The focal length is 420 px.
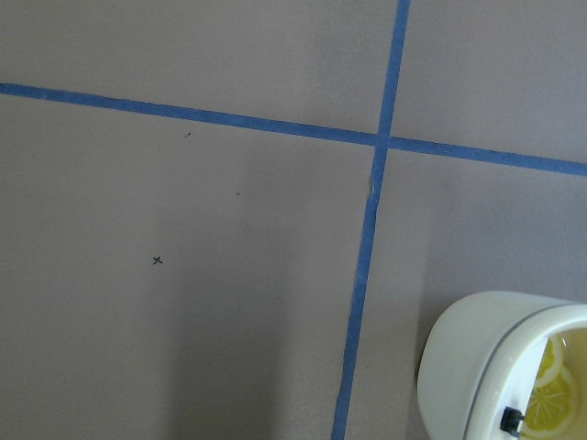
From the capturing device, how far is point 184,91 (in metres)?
0.36

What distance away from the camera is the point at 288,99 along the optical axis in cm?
35.4

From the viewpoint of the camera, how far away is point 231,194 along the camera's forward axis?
1.155ft

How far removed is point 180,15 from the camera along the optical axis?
1.187 feet

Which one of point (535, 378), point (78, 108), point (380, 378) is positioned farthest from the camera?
point (78, 108)

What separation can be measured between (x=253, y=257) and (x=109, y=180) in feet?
0.45

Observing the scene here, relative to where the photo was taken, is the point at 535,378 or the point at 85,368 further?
the point at 85,368

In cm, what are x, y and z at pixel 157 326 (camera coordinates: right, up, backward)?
(-11.3, -8.9, -34.9)

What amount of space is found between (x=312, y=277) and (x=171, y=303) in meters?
0.12

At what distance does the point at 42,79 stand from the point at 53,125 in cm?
4.2

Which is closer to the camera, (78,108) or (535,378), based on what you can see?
(535,378)

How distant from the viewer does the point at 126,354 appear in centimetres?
34.9

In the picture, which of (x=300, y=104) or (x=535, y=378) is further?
(x=300, y=104)

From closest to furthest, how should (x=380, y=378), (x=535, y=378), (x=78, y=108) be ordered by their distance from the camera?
(x=535, y=378) < (x=380, y=378) < (x=78, y=108)

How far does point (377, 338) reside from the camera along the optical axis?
13.42 inches

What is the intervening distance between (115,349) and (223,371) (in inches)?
3.61

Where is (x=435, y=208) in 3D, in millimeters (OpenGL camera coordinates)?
(114, 8, -344)

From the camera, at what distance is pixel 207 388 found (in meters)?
0.34

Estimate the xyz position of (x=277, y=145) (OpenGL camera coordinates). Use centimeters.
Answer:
(-1.4, 6.1, -35.2)

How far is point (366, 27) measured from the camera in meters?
0.35

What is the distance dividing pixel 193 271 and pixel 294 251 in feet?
0.28

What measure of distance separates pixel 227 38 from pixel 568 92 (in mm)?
284

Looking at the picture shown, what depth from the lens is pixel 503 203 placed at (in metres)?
0.34
